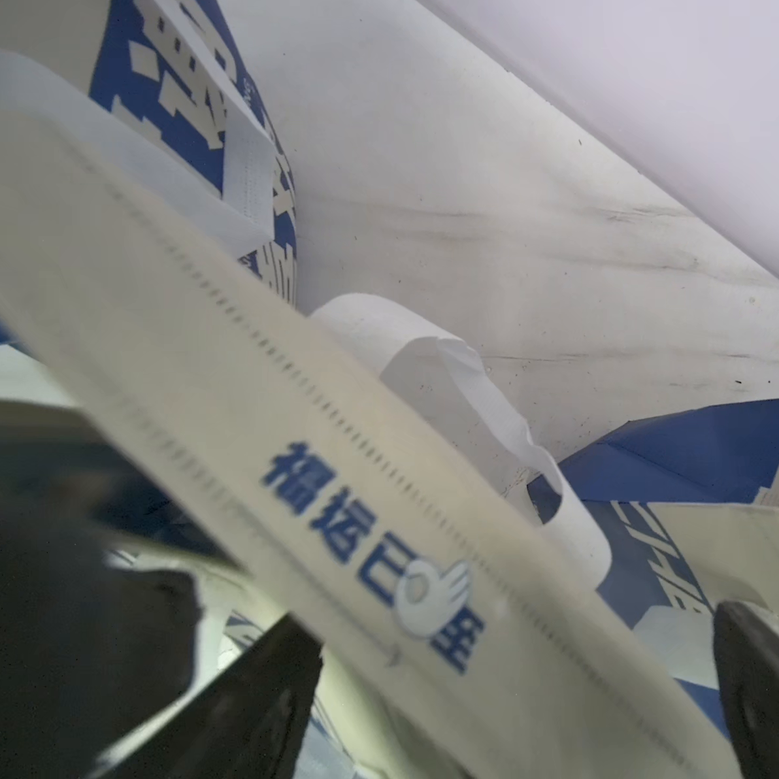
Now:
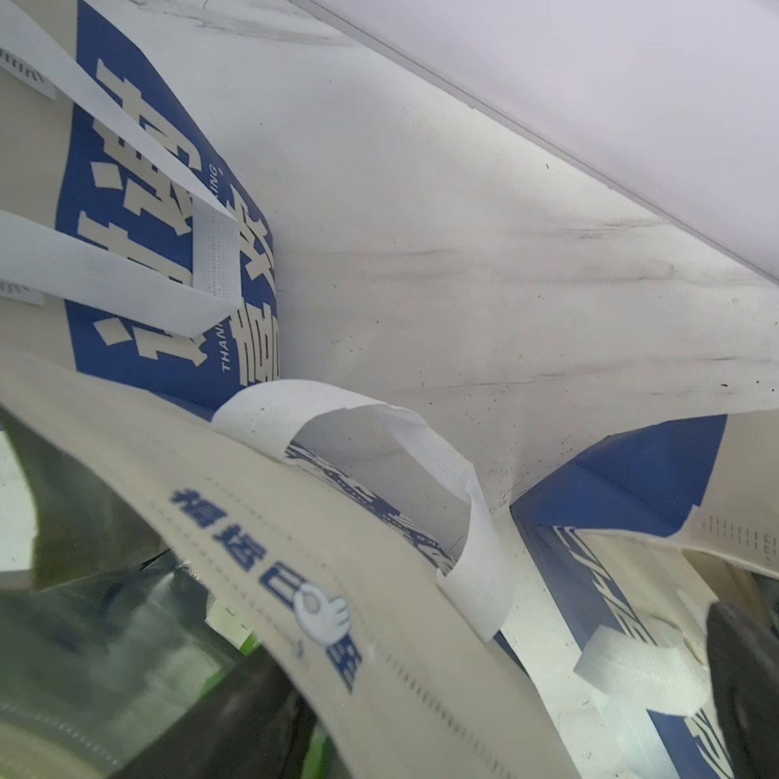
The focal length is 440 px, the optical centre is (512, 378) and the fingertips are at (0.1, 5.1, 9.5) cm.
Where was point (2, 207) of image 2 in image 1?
[40, 61]
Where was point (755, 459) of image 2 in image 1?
out of view
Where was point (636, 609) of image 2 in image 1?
[707, 589]
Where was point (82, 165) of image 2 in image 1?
[120, 41]
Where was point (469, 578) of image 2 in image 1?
[572, 530]
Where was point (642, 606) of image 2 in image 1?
[718, 585]
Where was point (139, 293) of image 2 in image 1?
[178, 197]
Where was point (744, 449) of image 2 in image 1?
out of view
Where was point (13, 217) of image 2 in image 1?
[52, 76]
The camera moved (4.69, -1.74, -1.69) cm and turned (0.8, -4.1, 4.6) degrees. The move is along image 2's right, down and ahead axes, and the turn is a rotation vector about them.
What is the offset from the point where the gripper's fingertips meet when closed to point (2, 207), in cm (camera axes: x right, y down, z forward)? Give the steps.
Match in image 1: (40, 61)
Lens distortion: small
Corrected for the turn = (40, 61) rotated by (-0.8, 4.1, -4.6) degrees = (86, 126)
Parallax in x = 86 - 2 = 84 px
Pixels from centre = 86 - 512 = -426 px
Depth = (focal length * move right - pixels from centre * move ahead) / parallax = (440 * 4.69 - (-426) * (-1.69)) / 84 = (2063.6 - 719.94) / 84 = 1343.66 / 84 = 16.0 cm
Right of the camera: about -18.7 cm
Down from the camera: about -5.8 cm
From the fingertips = (right, down, depth) - fingertips = (-18.7, -5.8, 16.0) - (0.1, 5.1, 9.5) = (-18.8, -10.9, 6.5) cm
Between the fingers? no
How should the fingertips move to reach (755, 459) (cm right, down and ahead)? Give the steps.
Match in image 1: out of view, so can't triangulate
Estimated depth: about 17.1 cm
Right of the camera: about 9.5 cm
Down from the camera: about 2.9 cm
From the fingertips = (right, down, depth) - fingertips = (9.5, 2.9, 17.1) - (0.1, 5.1, 9.5) = (9.4, -2.2, 7.6) cm
Between the fingers? no
